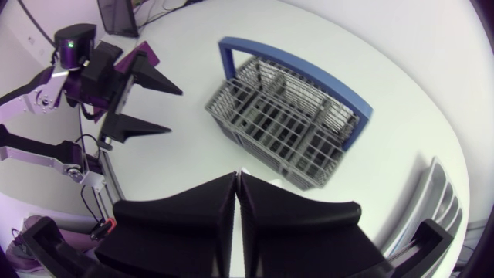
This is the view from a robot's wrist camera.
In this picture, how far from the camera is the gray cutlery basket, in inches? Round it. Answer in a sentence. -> Looking through the camera, the gray cutlery basket is about 10 in away.
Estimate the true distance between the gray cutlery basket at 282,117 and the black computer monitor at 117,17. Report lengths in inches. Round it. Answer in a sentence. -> Measured point to point, the gray cutlery basket at 282,117 and the black computer monitor at 117,17 are 40 in apart.
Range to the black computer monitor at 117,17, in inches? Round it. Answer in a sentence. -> The black computer monitor at 117,17 sits 25 in from the camera.
